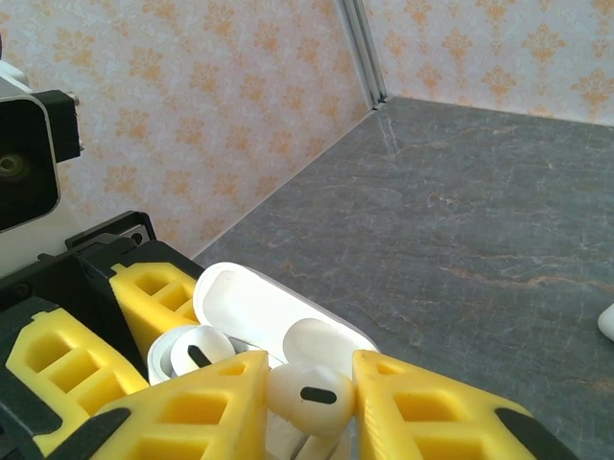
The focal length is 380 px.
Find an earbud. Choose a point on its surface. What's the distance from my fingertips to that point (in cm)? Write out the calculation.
Where the fingertips would meet: pixel (312, 367), depth ≈ 9.3 cm
Earbud: pixel (203, 345), depth ≈ 9.5 cm
Ahead = object depth - fingertip depth = 9.5 - 9.3 = 0.2 cm
Right of the fingertips ≈ -2.8 cm
Down from the fingertips ≈ -0.5 cm
Distance = sqrt(ahead^2 + right^2 + down^2) = sqrt(0.2^2 + (-2.8)^2 + (-0.5)^2) = 2.9 cm
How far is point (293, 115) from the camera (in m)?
0.773
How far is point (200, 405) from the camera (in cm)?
7.2
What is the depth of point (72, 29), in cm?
51.6
